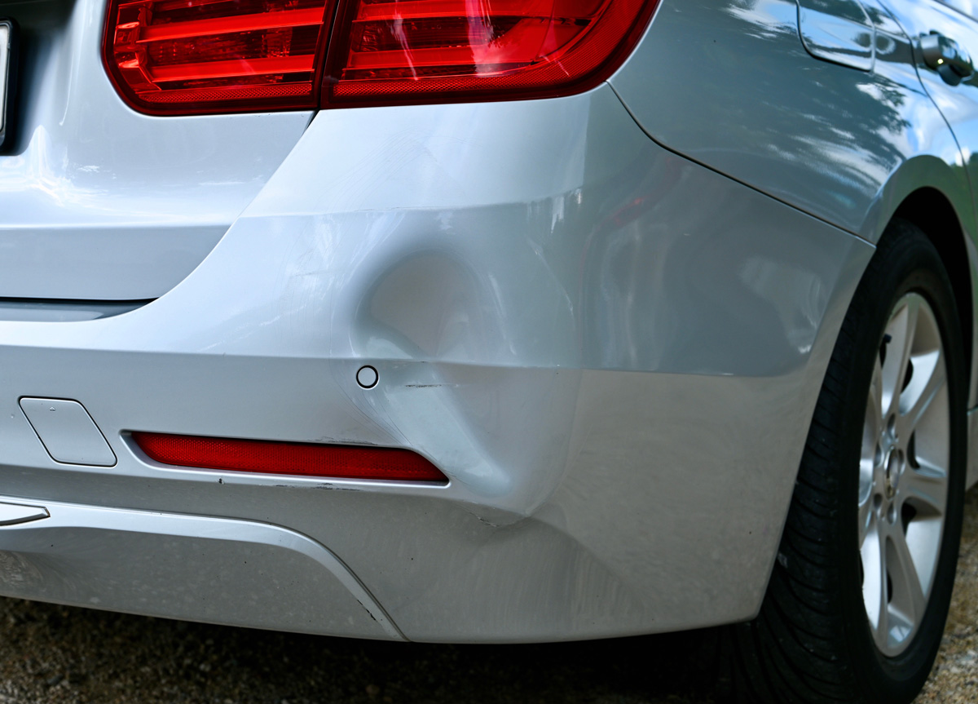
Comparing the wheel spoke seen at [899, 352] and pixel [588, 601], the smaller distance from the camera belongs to pixel [588, 601].
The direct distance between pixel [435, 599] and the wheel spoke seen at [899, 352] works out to 0.75 m.
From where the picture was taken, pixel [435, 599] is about 1.51 m away.
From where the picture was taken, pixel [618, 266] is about 1.46 m away.
